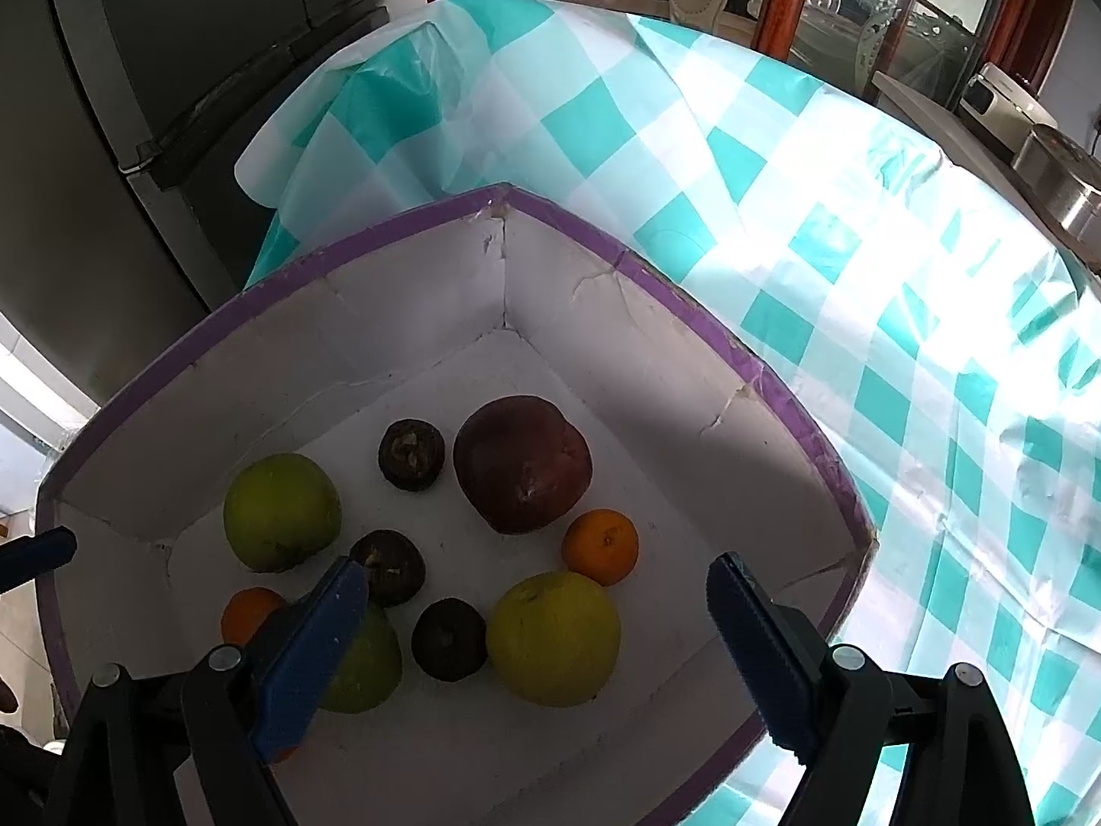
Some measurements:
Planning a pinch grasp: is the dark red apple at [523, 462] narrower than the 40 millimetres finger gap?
No

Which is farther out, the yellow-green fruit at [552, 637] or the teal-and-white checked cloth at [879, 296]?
The teal-and-white checked cloth

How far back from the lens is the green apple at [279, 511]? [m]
0.205 metres

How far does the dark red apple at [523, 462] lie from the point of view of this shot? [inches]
8.7 inches

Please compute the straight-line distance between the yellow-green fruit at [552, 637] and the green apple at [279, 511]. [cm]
14.2 centimetres

